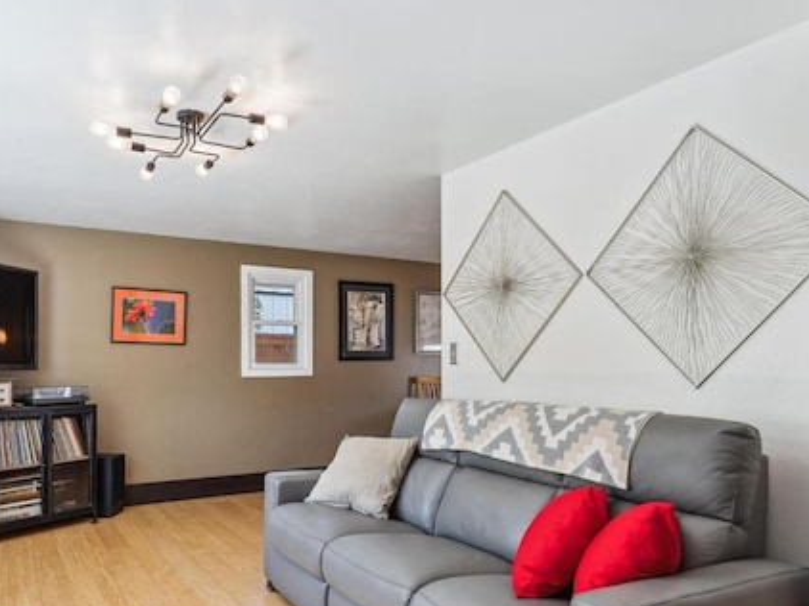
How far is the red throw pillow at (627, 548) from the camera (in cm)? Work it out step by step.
Endpoints: (576, 568), (683, 545)
Physical size ~ 31.1 cm
Size in pixels = sqrt((683 - 576)**2 + (568 - 545)**2) = 109 px
Focal length ~ 650 px
Distance = focal length * physical size / size in pixels = 650 * 31.1 / 109 = 185.5 cm
